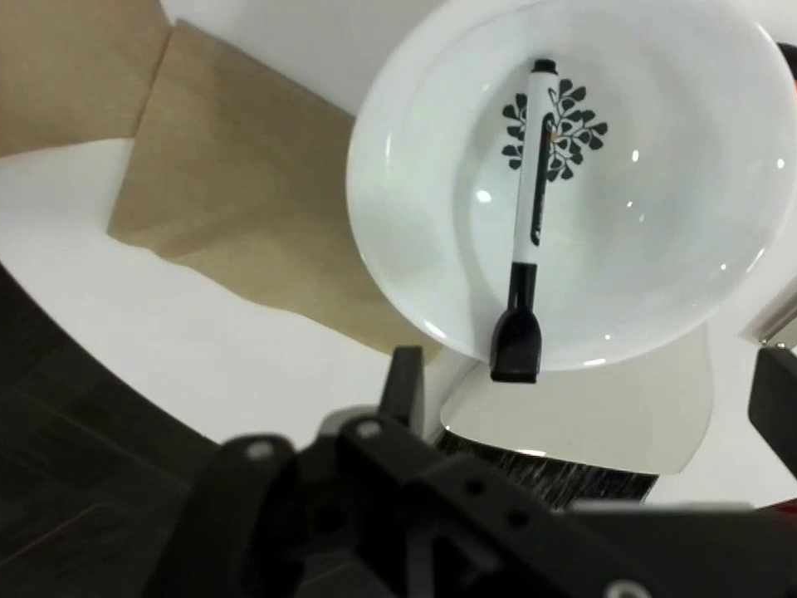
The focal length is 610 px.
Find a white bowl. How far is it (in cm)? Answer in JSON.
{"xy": [671, 202], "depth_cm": 23.4}
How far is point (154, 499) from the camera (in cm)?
146.1
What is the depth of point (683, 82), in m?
0.211
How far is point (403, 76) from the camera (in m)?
0.164
